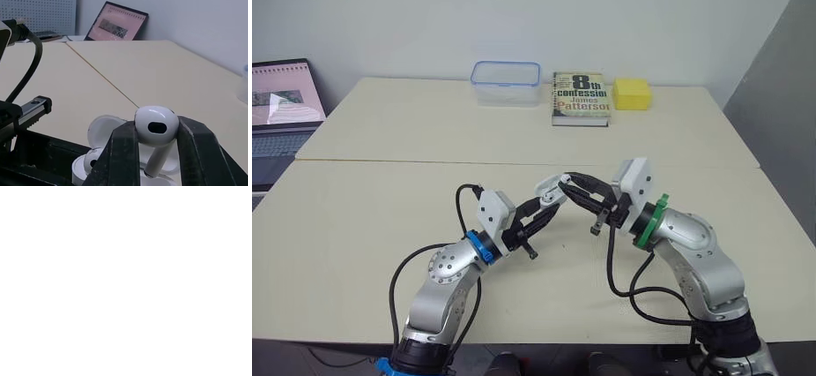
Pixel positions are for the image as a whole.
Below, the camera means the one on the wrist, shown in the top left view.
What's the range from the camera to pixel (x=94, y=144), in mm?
144 mm
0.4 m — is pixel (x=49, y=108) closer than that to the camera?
Yes
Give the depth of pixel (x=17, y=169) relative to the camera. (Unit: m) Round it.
0.13 m
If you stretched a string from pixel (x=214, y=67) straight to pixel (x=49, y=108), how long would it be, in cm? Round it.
65 cm
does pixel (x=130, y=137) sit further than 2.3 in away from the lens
Yes
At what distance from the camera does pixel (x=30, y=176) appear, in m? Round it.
0.13 m
